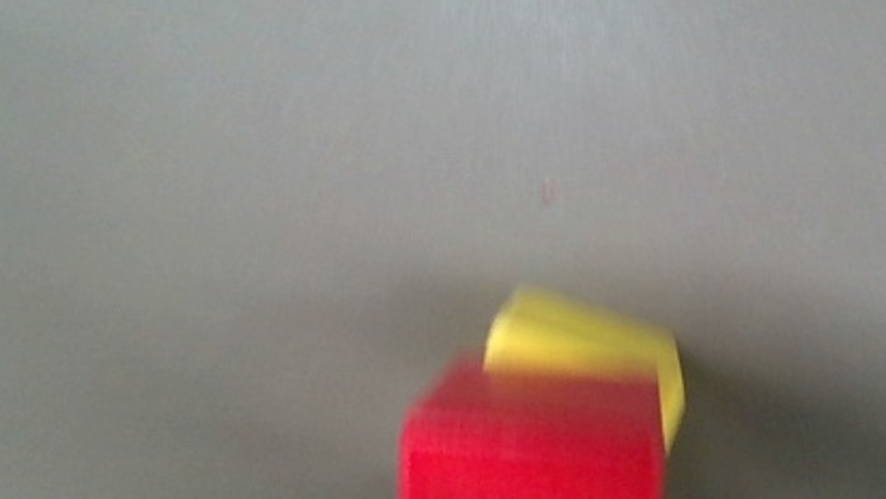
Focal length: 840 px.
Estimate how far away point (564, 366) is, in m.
0.207
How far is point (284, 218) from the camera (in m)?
0.255
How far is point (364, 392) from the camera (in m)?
0.262
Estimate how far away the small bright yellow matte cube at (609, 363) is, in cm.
21.8
